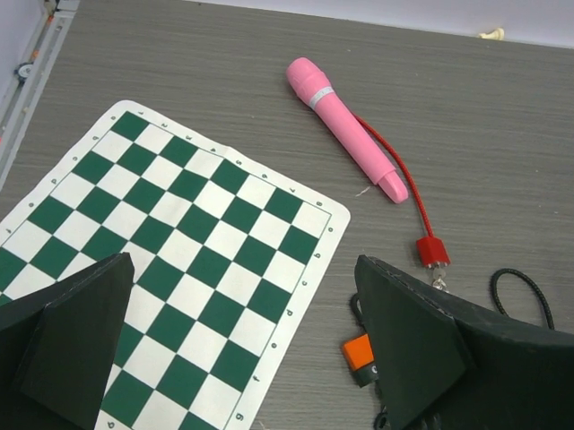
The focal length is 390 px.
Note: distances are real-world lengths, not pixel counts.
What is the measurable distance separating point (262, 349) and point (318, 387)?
6.5cm

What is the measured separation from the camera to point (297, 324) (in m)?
0.403

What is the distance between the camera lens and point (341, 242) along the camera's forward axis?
18.00 inches

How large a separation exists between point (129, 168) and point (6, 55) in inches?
11.22

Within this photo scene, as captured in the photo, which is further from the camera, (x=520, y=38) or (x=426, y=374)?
(x=520, y=38)

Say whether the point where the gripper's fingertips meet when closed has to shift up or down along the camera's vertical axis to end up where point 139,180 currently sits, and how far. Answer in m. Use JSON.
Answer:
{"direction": "up", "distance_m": 0.060}

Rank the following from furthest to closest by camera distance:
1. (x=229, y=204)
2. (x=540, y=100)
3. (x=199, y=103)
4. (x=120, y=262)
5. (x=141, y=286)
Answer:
(x=540, y=100)
(x=199, y=103)
(x=229, y=204)
(x=141, y=286)
(x=120, y=262)

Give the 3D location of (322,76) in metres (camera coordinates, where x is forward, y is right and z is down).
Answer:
(0.519, 0.046, -0.183)

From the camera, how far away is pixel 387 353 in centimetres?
11.9

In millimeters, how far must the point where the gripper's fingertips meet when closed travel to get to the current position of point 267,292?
272

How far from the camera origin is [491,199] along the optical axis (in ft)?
1.722

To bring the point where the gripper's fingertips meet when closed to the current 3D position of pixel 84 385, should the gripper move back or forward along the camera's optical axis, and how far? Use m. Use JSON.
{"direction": "back", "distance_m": 0.047}

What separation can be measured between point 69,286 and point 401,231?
0.425 meters

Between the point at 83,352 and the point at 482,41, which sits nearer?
the point at 83,352

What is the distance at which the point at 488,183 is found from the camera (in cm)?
53.5

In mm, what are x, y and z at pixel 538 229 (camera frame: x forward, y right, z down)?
(515, 314, 19)

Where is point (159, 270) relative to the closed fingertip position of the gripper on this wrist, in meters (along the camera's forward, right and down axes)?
(0.253, -0.119, 0.041)

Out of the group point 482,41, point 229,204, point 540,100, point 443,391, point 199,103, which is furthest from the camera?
point 482,41

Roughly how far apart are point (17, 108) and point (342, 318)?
492mm

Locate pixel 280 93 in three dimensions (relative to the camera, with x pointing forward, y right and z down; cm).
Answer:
(54.8, -1.1, -17.1)

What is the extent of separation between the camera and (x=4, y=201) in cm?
40.6

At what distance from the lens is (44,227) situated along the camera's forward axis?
0.400 metres

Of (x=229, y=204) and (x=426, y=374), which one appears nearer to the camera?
(x=426, y=374)

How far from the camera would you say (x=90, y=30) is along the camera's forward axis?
54.5 centimetres

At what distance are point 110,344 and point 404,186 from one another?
1.373 feet

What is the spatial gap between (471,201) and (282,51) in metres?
0.342

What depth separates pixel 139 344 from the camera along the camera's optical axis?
1.198 ft
